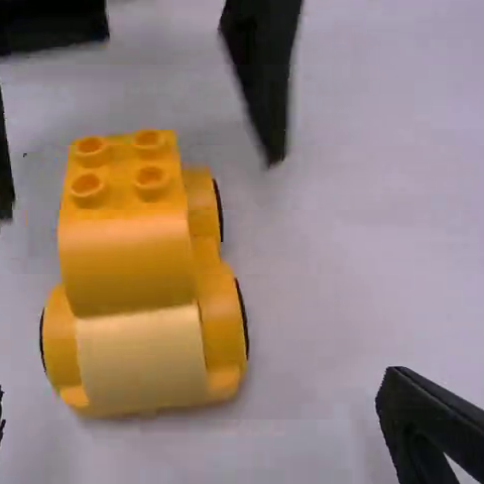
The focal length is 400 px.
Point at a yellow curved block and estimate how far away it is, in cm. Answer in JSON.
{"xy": [142, 333], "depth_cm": 10.1}
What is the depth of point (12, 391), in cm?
13.2
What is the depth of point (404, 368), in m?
0.089
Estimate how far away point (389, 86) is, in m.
0.238
